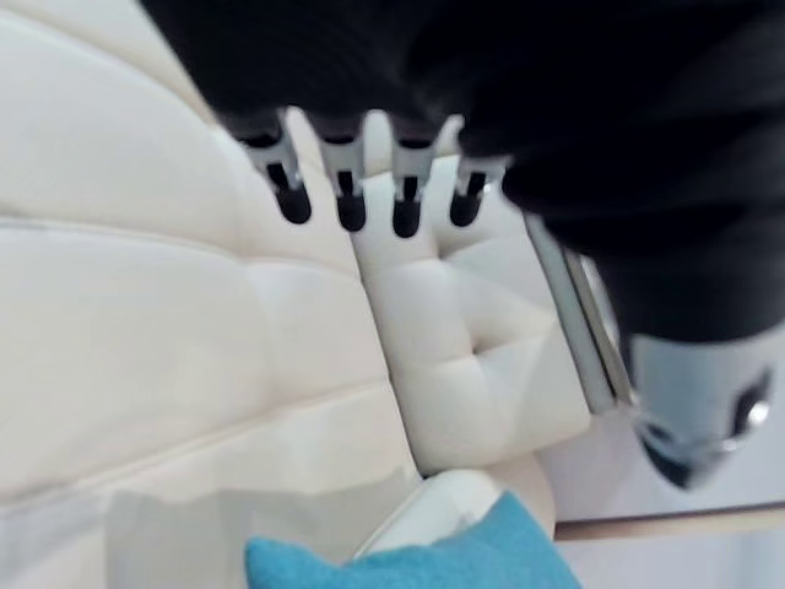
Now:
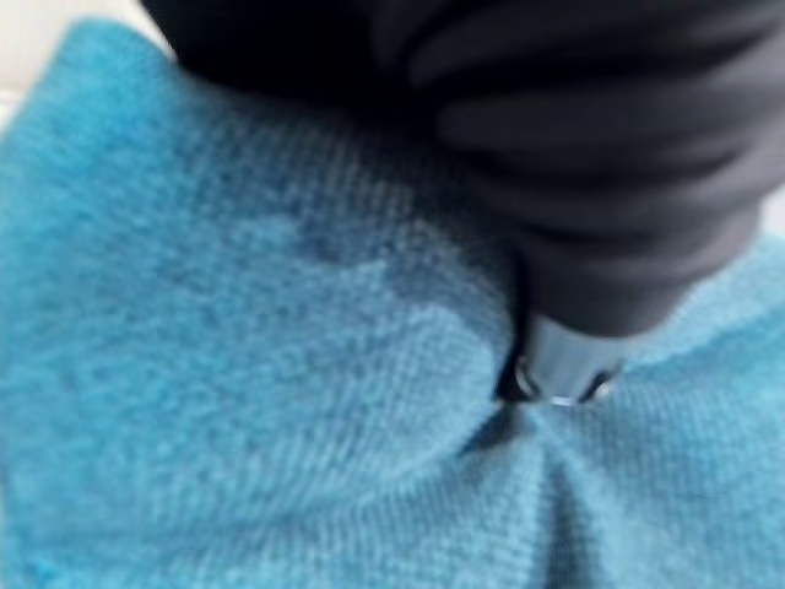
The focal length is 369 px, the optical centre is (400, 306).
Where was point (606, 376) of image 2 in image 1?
on the gripper
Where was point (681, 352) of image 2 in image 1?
out of view
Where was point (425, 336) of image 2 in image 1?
out of view
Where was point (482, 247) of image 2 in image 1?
out of view
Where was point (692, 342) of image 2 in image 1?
out of view
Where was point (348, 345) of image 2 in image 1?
out of view
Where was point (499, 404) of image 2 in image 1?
out of view
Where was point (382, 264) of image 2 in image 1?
out of view
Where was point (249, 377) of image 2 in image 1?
out of view
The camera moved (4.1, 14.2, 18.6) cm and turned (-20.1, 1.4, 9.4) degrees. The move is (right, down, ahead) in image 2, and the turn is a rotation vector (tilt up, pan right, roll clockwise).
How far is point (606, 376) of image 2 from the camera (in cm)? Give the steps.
In image 1: it moves with the camera, so can't triangulate
Depth by eye ≈ 8.1 cm
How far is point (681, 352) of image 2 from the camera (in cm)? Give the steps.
In image 1: out of view, so can't triangulate
Depth by eye ≈ 9.2 cm
